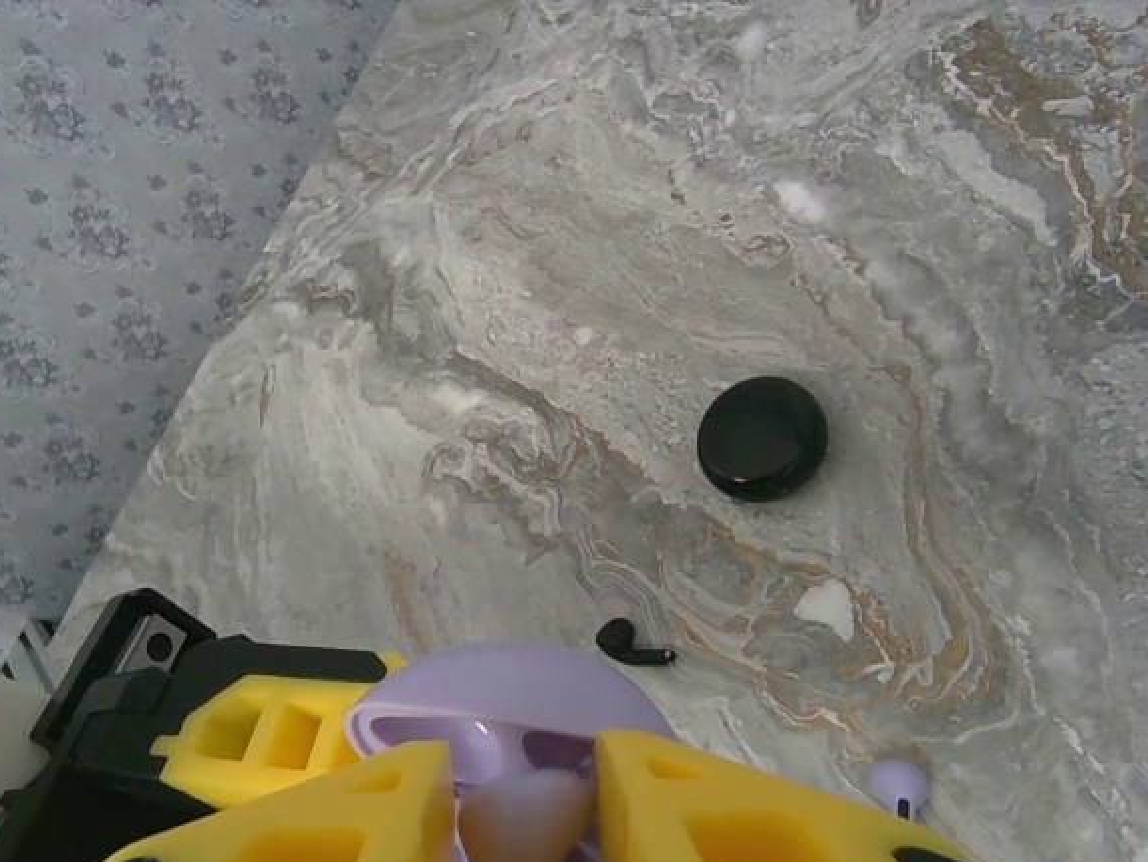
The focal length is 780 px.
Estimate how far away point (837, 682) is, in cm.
26.1
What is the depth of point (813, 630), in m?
0.271
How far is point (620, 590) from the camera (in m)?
0.323
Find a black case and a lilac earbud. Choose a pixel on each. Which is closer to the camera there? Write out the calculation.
Black case: pixel (761, 437), depth ≈ 28.8 cm
Lilac earbud: pixel (523, 811), depth ≈ 8.8 cm
Comparison: 8.8 < 28.8
Answer: lilac earbud
